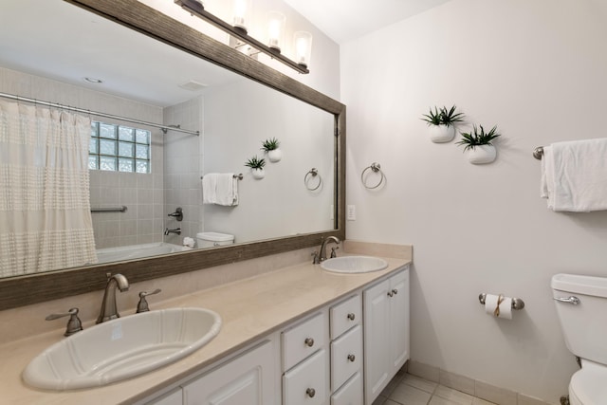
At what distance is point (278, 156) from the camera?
1884 millimetres

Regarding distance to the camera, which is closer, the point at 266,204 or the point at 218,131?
the point at 218,131

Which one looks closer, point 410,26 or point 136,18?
point 136,18

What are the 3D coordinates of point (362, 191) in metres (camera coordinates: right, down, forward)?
(0.46, -0.09, 2.26)

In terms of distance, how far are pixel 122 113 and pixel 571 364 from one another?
2.46 m

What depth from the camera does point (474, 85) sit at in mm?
1791

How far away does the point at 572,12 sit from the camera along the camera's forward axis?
1509 mm

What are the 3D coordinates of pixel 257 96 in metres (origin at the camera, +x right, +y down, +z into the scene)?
(-0.27, -0.62, 1.71)

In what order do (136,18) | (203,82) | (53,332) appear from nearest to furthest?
1. (53,332)
2. (136,18)
3. (203,82)

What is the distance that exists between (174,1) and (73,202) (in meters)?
0.87

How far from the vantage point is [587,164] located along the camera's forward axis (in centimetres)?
137

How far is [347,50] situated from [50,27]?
190cm

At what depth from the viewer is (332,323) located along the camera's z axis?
1278 mm

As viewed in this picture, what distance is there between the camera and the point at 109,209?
44.7 inches

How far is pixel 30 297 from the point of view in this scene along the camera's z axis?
910mm

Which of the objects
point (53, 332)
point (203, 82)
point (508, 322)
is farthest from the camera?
point (508, 322)

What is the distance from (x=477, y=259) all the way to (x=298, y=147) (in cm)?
134

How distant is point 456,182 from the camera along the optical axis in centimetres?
185

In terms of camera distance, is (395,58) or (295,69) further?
(395,58)

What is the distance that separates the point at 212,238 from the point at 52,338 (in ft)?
2.25

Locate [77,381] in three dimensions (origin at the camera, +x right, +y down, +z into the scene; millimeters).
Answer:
(-512, 405, 662)

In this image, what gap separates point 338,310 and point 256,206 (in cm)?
77

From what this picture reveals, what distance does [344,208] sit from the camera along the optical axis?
2340mm
